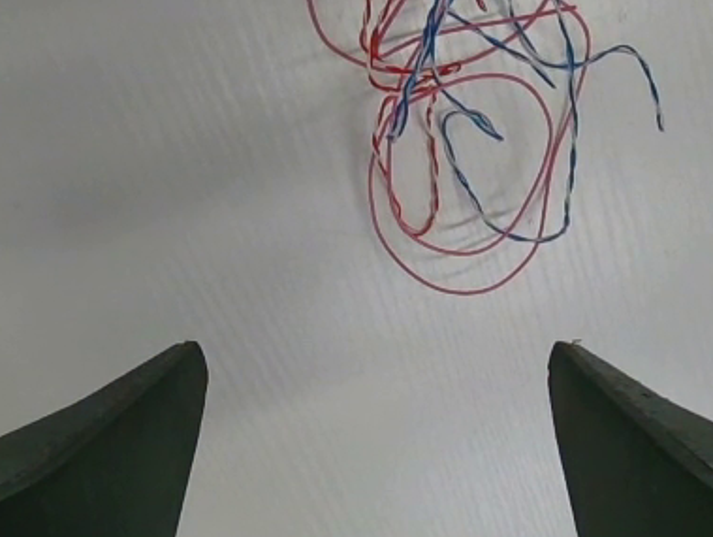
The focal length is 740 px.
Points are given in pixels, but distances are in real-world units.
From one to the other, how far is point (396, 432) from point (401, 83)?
12.5 cm

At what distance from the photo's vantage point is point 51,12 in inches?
8.52

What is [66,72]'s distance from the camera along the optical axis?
0.727 ft

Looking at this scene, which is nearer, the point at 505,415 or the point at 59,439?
the point at 59,439

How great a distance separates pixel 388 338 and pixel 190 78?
0.108 m

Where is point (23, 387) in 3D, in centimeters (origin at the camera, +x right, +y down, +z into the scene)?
(-11.3, 4.0, 24.9)

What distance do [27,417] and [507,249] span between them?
0.571 ft

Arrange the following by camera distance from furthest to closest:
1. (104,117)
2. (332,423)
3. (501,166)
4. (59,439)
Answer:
(332,423) > (501,166) > (104,117) > (59,439)

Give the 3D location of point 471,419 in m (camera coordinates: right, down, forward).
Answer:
(0.041, 0.057, 0.276)

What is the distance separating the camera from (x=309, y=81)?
23.1 cm

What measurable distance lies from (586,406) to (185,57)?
0.527ft

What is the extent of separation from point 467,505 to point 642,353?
9.0cm

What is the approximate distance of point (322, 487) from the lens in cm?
27.6

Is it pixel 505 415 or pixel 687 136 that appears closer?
pixel 687 136

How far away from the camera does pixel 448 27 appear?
23.2cm

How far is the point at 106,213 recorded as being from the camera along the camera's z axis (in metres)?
0.235

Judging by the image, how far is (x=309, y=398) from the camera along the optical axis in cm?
26.4

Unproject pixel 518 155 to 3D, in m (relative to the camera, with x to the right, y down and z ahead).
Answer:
(0.052, -0.037, 0.247)

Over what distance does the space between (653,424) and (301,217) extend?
162 millimetres

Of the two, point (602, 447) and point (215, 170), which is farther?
point (215, 170)

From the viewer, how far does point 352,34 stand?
0.229 metres

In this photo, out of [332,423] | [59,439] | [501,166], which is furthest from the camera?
[332,423]

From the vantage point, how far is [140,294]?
0.245 metres
